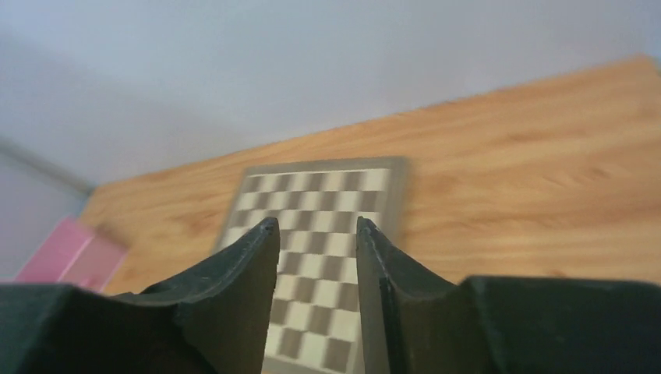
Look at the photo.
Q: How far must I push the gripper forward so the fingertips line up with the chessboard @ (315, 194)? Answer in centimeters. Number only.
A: 21.5
